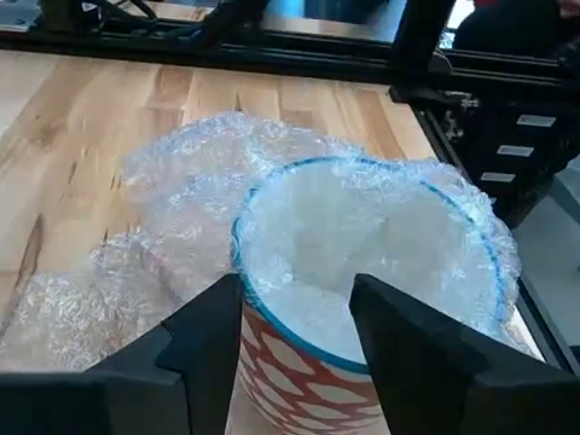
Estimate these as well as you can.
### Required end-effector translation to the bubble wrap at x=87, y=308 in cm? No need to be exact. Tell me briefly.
It needs 10 centimeters left, 5 centimeters down and 7 centimeters forward.

